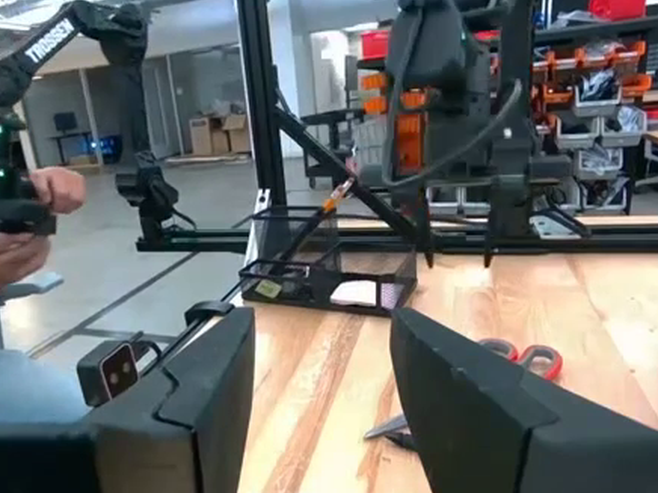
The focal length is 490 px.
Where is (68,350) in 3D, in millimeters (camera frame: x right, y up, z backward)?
(-1271, -508, -2252)

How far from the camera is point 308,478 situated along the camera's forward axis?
1.102ft

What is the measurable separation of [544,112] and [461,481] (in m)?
2.349

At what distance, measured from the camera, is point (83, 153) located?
14.767 ft

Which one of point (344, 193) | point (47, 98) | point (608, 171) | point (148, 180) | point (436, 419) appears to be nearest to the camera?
point (436, 419)

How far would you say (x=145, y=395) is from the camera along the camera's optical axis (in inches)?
2.53

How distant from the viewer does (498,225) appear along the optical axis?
723mm

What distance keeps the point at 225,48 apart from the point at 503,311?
4.551 meters

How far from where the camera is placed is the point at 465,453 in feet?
0.244

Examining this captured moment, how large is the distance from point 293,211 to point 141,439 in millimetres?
695

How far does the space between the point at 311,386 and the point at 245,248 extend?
1.409ft

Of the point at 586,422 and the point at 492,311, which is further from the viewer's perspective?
the point at 492,311

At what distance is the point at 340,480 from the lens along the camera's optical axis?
1.094 ft

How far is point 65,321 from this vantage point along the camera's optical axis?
8.376 feet

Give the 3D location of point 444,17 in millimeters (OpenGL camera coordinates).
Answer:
(90, 182, -397)

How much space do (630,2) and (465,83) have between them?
2.088 meters

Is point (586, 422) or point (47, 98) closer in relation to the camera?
point (586, 422)

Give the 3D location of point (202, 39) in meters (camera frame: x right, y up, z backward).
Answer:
(-1.199, 1.962, -4.495)

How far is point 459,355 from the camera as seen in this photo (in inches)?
3.19

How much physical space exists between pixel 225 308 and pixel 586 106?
6.474ft

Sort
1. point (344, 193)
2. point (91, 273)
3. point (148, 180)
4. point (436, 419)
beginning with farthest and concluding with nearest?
point (91, 273)
point (148, 180)
point (344, 193)
point (436, 419)

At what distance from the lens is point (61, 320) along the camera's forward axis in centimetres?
257.8

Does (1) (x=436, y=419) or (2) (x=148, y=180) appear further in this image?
(2) (x=148, y=180)
